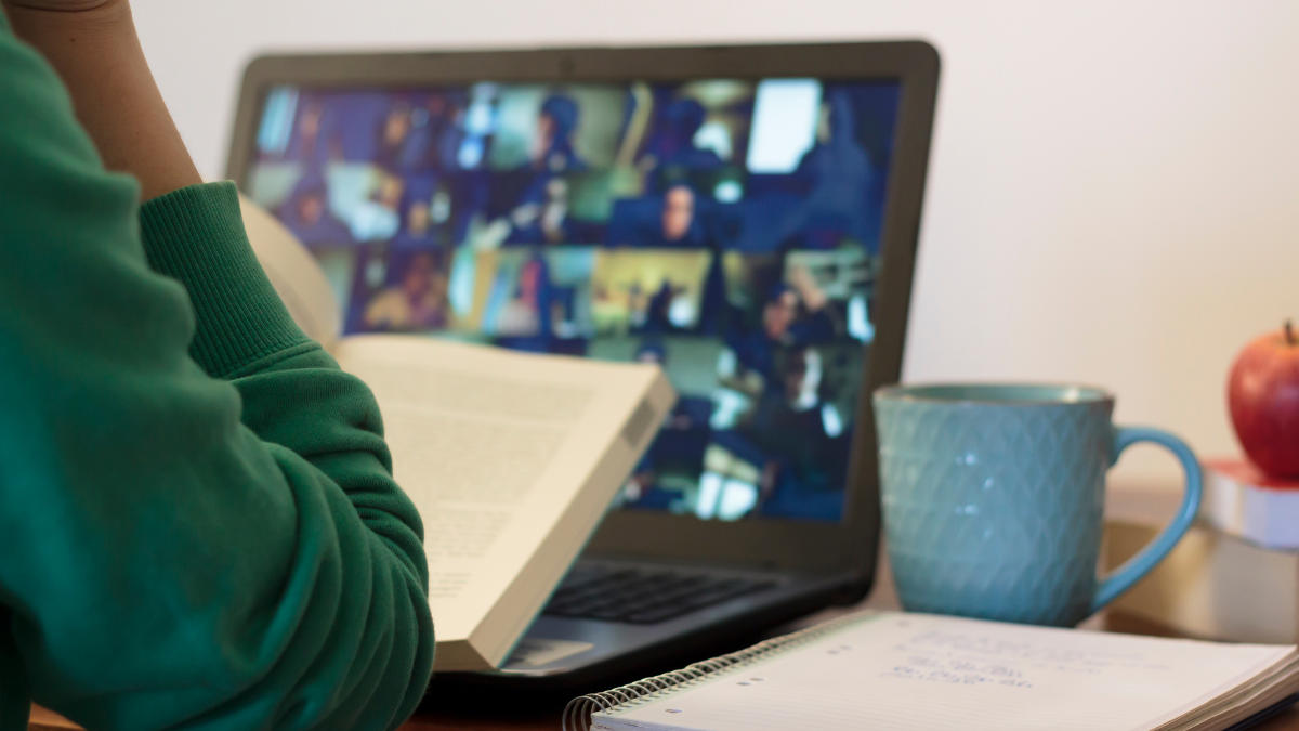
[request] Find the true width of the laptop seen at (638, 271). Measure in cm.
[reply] 37.9 centimeters.
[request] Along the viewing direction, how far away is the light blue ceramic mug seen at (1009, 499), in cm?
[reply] 68.8 centimeters.
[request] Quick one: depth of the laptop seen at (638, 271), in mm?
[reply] 834 millimeters.
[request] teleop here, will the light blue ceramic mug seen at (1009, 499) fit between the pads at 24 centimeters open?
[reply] Yes.
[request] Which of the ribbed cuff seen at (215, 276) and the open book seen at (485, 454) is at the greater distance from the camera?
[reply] The open book.
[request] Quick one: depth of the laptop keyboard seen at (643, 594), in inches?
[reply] 27.3 inches.
